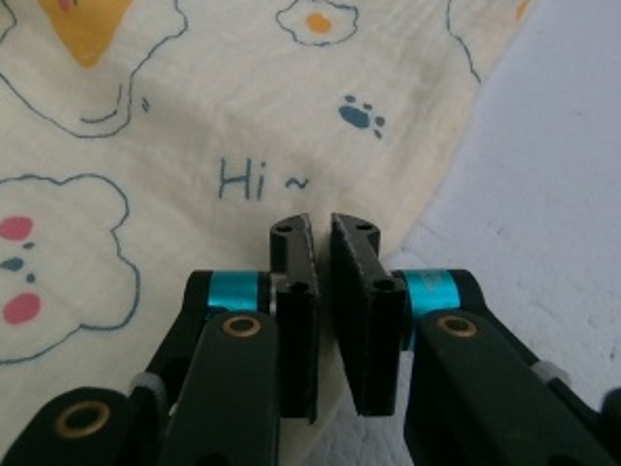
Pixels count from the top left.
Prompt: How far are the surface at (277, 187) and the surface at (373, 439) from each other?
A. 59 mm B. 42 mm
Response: A

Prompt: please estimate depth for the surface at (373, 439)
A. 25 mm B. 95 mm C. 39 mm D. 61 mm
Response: B

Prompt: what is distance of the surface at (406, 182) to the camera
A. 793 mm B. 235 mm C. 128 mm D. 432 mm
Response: C

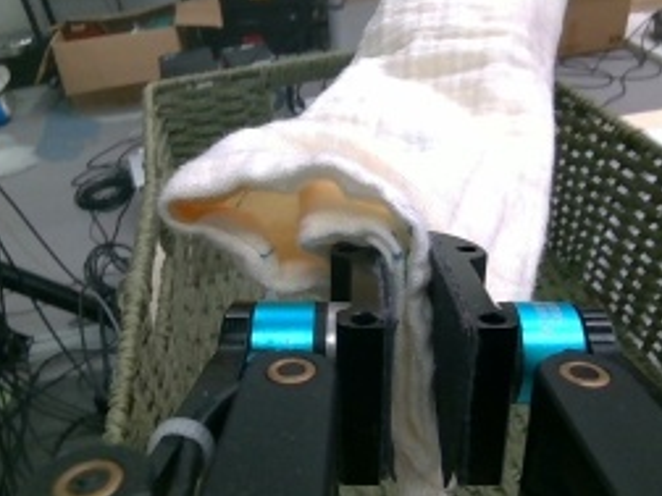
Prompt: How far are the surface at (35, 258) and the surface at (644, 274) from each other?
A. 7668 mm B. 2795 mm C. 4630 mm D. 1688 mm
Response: D

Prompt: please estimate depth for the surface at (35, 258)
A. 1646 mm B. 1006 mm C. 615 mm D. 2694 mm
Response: A

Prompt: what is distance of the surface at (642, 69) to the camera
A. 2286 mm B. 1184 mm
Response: A

